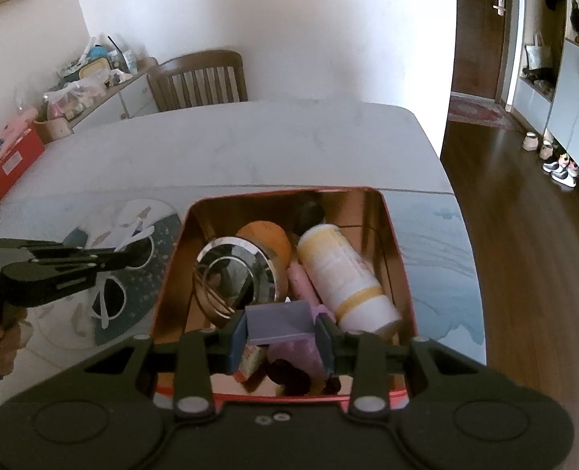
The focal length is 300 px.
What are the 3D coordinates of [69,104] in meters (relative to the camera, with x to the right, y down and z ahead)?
(-0.739, -0.454, 0.736)

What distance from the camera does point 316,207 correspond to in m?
0.255

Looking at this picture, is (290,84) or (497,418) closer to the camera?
(497,418)

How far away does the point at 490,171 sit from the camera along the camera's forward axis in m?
1.507

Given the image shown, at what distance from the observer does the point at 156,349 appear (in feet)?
0.277

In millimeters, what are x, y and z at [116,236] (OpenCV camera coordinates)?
(-232, 0, 353)

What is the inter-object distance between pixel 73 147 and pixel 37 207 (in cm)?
25.7

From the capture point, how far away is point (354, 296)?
19.7 cm

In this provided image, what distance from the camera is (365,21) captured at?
884mm

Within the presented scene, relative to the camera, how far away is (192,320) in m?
0.243

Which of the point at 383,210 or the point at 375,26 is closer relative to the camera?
the point at 383,210

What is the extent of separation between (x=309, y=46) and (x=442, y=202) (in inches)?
38.70

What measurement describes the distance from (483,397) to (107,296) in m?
0.336

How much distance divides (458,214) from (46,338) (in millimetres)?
514

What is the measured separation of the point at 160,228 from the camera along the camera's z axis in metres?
0.352

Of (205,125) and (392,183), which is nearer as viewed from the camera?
(392,183)

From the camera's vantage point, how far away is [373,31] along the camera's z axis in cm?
91.1

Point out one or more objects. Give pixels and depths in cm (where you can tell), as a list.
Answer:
- cluttered sideboard [88, 84]: 79.1 cm
- chrome lid [233, 271]: 21.3 cm
- red box [169, 280]: 21.8 cm
- white-and-yellow bottle [340, 271]: 21.3 cm
- purple block [279, 321]: 13.9 cm
- glasses [108, 291]
